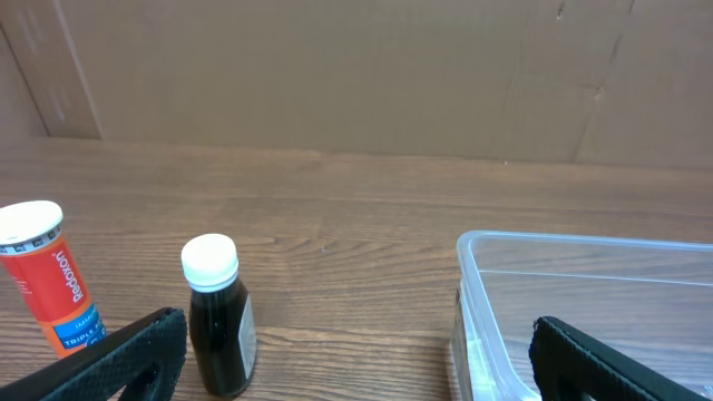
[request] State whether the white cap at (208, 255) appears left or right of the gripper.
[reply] Left.
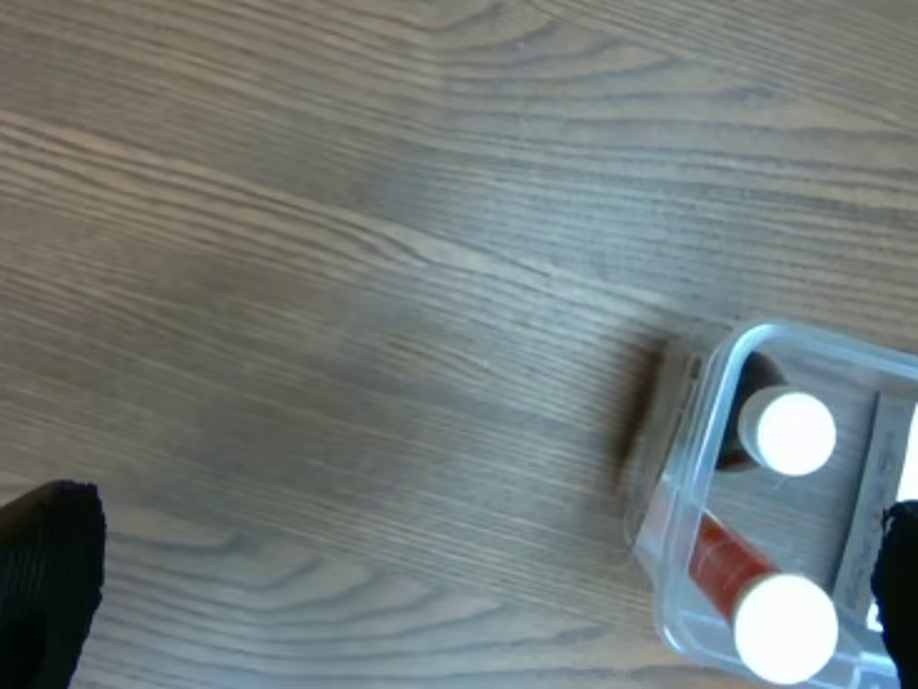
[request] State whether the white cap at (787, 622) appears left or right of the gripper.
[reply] Right.
